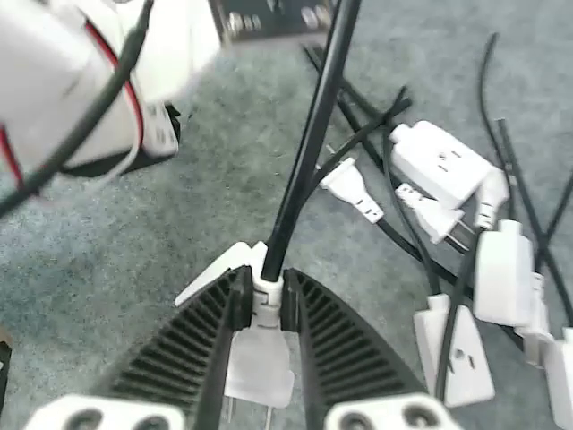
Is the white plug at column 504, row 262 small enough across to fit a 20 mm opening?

no

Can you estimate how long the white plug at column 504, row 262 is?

58 mm

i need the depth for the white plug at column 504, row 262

222 mm

